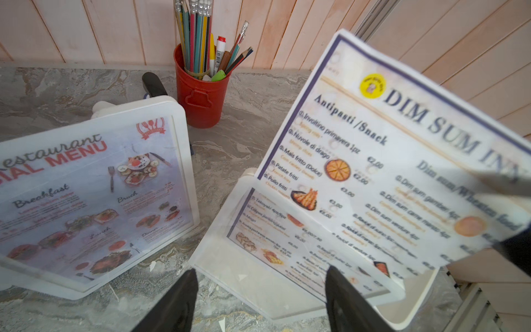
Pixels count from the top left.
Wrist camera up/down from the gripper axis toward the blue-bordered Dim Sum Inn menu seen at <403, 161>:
Up
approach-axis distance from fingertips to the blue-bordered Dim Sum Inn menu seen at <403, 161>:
38 millimetres
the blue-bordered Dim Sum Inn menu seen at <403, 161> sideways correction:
Right by 84 millimetres
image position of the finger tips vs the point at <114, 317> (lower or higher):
Higher
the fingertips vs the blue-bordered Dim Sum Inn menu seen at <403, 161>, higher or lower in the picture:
Lower
